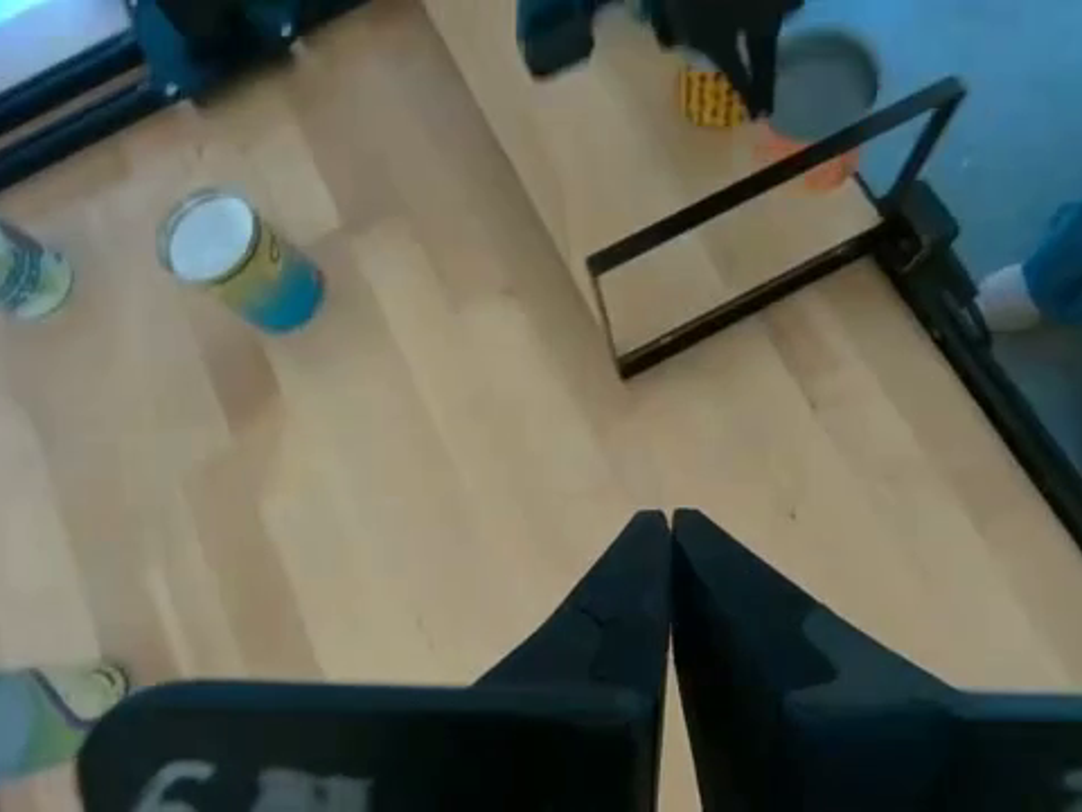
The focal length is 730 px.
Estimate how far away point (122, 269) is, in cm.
59.0
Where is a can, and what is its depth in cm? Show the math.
Position in the image: (224, 251)
Opposite edges: (220, 298), (265, 223)
Apparent span = √((265 - 220)² + (298 - 223)²) = 87 px
Physical span ≈ 5.8 cm
Distance from the camera = focal length × physical span / apparent span = 730 × 5.8 / 87 = 48.7 cm
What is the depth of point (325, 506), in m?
0.519
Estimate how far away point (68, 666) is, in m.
0.468
